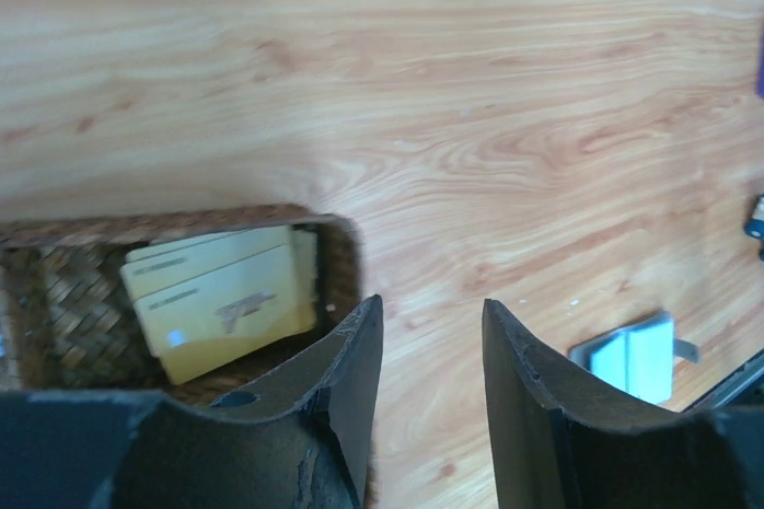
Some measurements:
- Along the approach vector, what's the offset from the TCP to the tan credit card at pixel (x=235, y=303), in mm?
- 68 millimeters
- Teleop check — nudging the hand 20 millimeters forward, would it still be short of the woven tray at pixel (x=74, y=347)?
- Yes
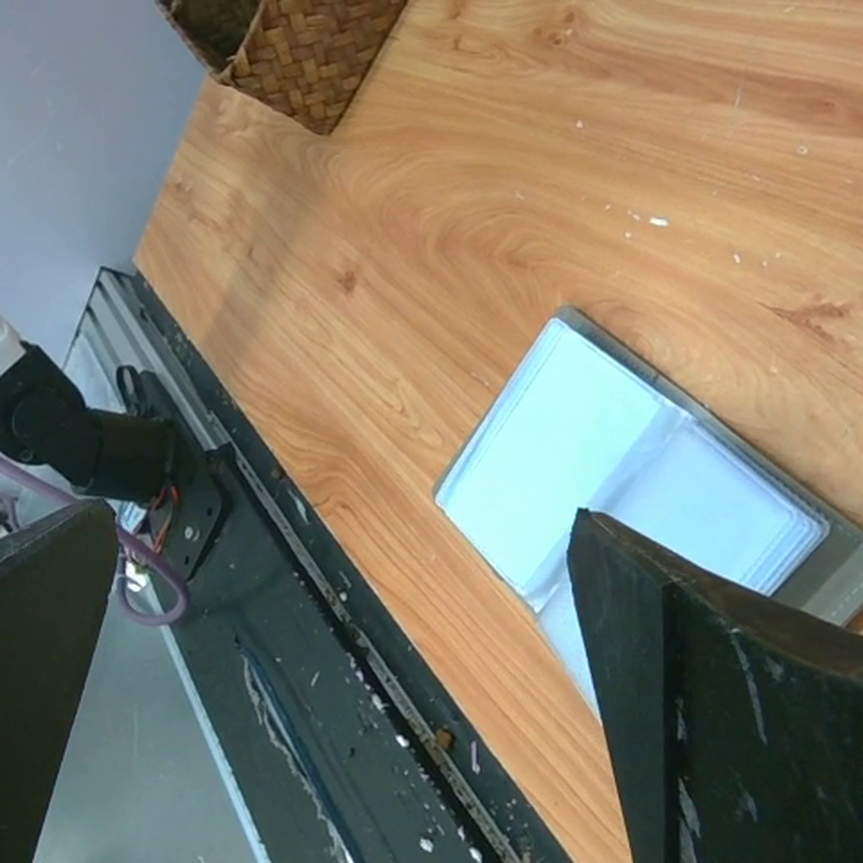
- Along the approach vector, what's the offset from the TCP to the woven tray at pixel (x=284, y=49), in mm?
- 377 millimeters
